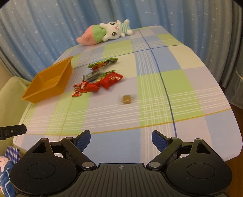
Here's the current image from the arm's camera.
Prompt: which one closer to camera, the spot at (110, 23) or the brown sweet located at (126, 99)? Reply in plain English.
Response: Closer: the brown sweet located at (126, 99)

Prompt: Which one is closer to the lens, the spot at (37, 45) or the spot at (198, 101), in this image? Reply in plain English.
Response: The spot at (198, 101) is closer.

Prompt: Say the depth of the spot at (115, 55). In millimeters, please. Reply in plain English.
Response: Depth: 471 millimetres.

Prompt: Estimate the camera's range to the spot at (47, 186). In millimeters, please. Reply in plain English.
Response: The camera is 34 millimetres from the spot at (47, 186).

Prompt: How far does the spot at (210, 88) sit from the brown sweet located at (126, 99)? In millimeters, please. Reply in plain English.
Response: Around 237 millimetres.

Prompt: How far does the spot at (79, 113) lie from the point of view of this shot? In millimeters, please. Reply in plain English.
Response: Depth: 314 millimetres.

Prompt: In this image, is the spot at (210, 88) over 100 millimetres away from the camera? True or false?
Response: True.

Prompt: The spot at (110, 23) is how far from the spot at (115, 55)? In millimeters, please. Reply in plain English.
Response: I'd say 288 millimetres.

